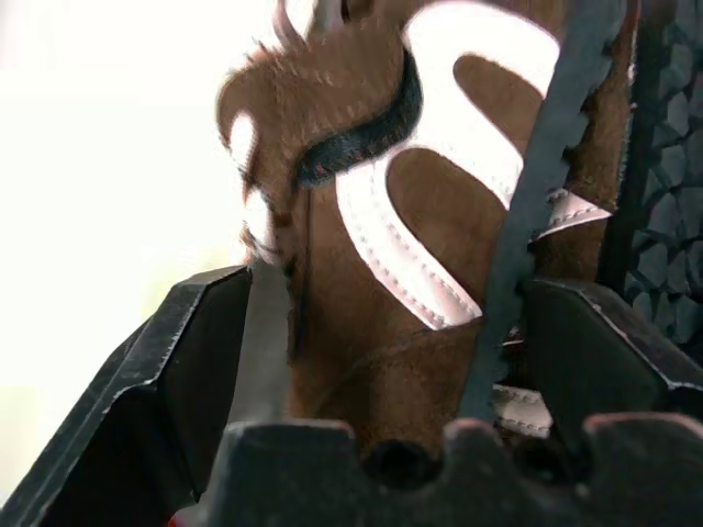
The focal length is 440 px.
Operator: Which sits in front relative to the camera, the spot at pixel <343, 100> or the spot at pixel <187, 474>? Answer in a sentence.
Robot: The spot at pixel <187, 474> is closer.
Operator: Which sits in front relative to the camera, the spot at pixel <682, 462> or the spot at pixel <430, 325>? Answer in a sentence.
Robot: The spot at pixel <682, 462> is closer.
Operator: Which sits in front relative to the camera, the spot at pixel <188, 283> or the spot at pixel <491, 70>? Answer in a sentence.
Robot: The spot at pixel <188, 283> is closer.
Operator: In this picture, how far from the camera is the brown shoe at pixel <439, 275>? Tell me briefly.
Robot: Maybe 9.8 cm.
